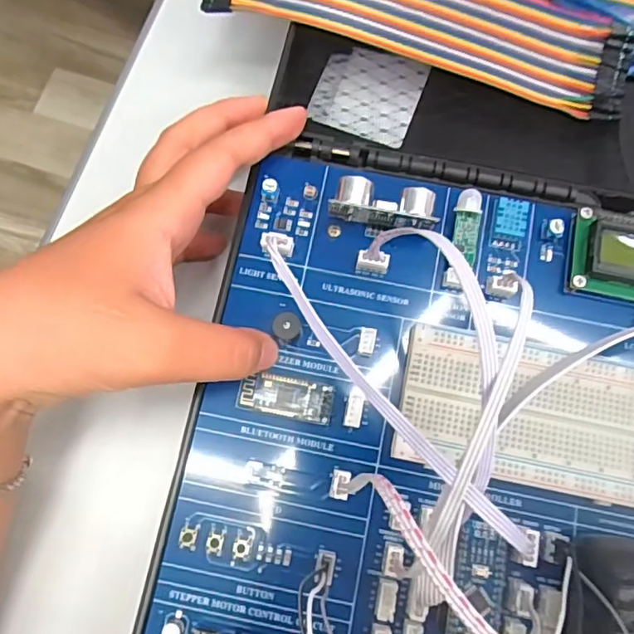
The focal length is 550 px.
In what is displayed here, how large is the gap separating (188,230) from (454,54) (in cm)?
16.7

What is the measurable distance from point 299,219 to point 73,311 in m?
0.107

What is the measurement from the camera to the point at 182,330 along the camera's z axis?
0.188 m

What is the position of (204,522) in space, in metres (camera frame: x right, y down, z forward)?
(-0.044, 0.080, 0.217)

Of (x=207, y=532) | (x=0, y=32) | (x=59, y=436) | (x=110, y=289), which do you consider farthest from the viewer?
(x=0, y=32)

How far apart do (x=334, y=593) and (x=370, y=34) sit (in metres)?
0.255

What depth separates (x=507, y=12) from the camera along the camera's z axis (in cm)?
28.4

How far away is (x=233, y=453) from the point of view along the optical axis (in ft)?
0.734

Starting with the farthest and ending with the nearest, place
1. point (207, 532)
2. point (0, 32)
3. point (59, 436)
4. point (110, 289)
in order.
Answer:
1. point (0, 32)
2. point (59, 436)
3. point (207, 532)
4. point (110, 289)

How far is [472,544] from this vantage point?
0.665 feet

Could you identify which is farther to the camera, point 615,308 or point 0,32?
point 0,32

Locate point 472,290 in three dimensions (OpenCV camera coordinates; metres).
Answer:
(0.046, -0.008, 0.162)

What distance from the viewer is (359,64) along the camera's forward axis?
27.8 centimetres

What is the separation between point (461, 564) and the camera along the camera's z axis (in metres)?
0.200

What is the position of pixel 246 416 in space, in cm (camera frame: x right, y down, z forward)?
(-2.9, 4.0, 22.5)

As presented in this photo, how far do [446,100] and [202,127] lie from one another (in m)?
0.124

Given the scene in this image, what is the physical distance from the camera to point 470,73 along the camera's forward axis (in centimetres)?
27.7

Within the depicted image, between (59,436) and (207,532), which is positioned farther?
(59,436)

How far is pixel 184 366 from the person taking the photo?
0.186 metres

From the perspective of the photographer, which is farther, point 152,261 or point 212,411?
point 212,411

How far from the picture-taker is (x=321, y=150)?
249 millimetres

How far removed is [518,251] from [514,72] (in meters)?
0.102

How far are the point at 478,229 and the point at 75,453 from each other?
0.208 meters
